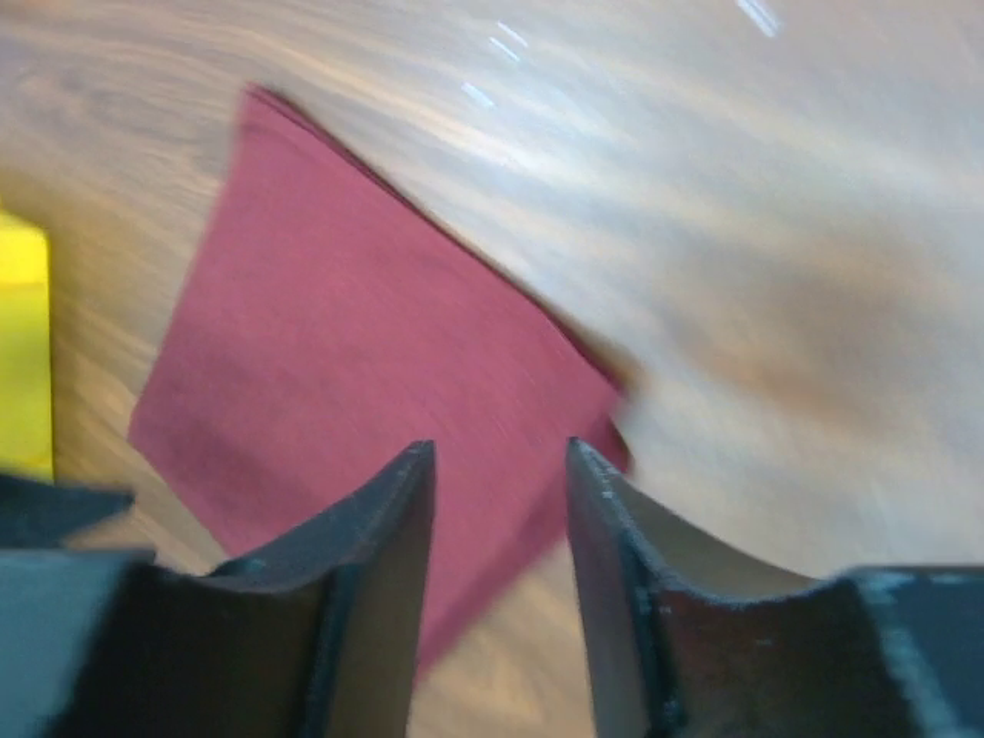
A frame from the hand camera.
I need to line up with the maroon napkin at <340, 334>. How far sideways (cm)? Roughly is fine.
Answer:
left 8 centimetres
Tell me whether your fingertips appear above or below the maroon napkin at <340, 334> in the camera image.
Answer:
below
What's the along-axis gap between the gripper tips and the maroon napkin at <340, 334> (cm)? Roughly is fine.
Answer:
approx. 13 centimetres
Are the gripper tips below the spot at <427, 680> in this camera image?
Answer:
no
